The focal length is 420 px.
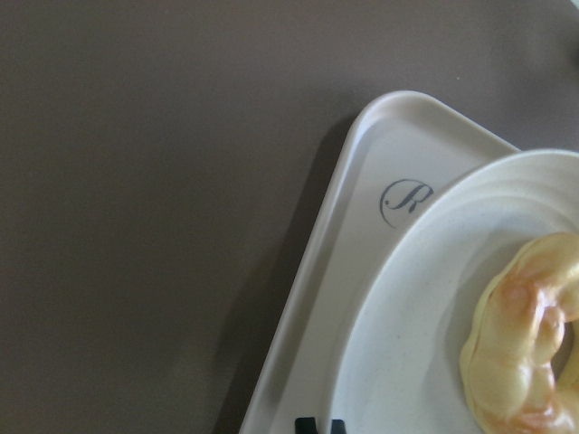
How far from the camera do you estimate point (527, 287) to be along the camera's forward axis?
7.39 inches

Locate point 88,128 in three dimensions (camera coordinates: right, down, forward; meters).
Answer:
(-0.081, -0.036, 0.168)

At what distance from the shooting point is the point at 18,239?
156 mm

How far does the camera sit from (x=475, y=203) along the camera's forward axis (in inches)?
7.61

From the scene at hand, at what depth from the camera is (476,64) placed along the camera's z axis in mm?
243

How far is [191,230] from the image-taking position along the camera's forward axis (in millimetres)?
179

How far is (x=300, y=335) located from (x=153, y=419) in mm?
68

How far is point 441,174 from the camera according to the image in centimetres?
22.2

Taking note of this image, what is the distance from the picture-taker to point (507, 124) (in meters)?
0.24

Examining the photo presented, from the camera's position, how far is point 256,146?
0.19 meters

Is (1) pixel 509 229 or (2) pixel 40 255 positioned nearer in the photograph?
(2) pixel 40 255

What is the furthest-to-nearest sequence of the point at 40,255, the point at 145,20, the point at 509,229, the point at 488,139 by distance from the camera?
the point at 488,139
the point at 509,229
the point at 145,20
the point at 40,255

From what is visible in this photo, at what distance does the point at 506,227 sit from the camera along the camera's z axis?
7.88 inches

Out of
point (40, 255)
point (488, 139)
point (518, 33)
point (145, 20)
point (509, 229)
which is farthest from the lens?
point (518, 33)

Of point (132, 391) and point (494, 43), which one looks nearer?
point (132, 391)

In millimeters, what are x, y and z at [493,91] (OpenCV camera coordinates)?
(119, -75, 245)

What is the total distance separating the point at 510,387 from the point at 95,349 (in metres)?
0.17

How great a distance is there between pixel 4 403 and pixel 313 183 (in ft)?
0.49

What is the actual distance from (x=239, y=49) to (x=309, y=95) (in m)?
0.04

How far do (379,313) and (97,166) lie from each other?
0.433 feet

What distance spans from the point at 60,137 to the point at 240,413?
0.13m

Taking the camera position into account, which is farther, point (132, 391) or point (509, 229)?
point (509, 229)

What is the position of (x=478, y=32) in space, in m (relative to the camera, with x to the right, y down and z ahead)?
(0.110, -0.110, 0.246)
